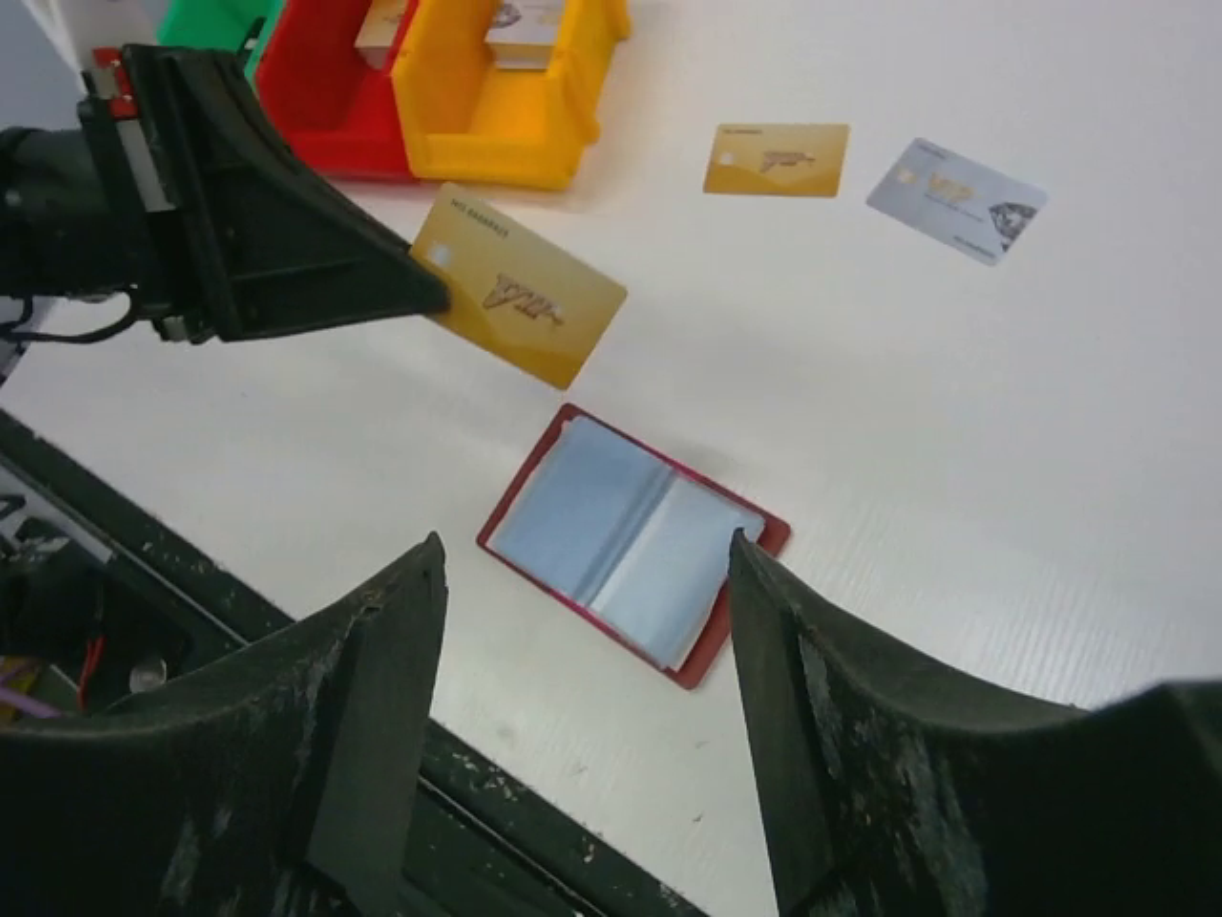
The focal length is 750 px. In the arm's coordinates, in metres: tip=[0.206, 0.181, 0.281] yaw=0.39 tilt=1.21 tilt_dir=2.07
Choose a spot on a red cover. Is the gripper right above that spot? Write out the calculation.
Red cover: at (701, 663)
Where the gripper would land: (750, 655)
Error right in the picture: about -0.024 m
Error up in the picture: about -0.004 m
Picture right, in the arm's axes = (cos(yaw), sin(yaw)) = (cos(0.39), sin(0.39)) = (0.925, 0.380)
Picture up, in the arm's axes = (-sin(yaw), cos(yaw)) = (-0.380, 0.925)
Move = error right * picture right + error up * picture up = -0.024 * (0.925, 0.380) + (-0.004) * (-0.380, 0.925) = (-0.021, -0.013) m
Goal = tip + move = (0.206, 0.181) + (-0.021, -0.013) = (0.185, 0.168) m
Distance to move = sqrt((-0.021)^2 + (-0.013)^2) = 0.025 m
Lined up (within 0.02 m)? 0.025 >= 0.02, so no
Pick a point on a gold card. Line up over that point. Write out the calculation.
Gold card: at (537, 306)
Where the gripper would land: (750, 655)
Error right in the picture: about -0.059 m
Error up in the picture: about 0.130 m
Picture right, in the arm's axes = (cos(yaw), sin(yaw)) = (cos(0.39), sin(0.39)) = (0.925, 0.380)
Picture up, in the arm's axes = (-sin(yaw), cos(yaw)) = (-0.380, 0.925)
Move = error right * picture right + error up * picture up = -0.059 * (0.925, 0.380) + 0.130 * (-0.380, 0.925) = (-0.104, 0.098) m
Goal = tip + move = (0.206, 0.181) + (-0.104, 0.098) = (0.102, 0.279) m
Distance to move = sqrt((-0.104)^2 + 0.098^2) = 0.143 m
Lined up already (within 0.02 m)? 0.143 >= 0.02, so no
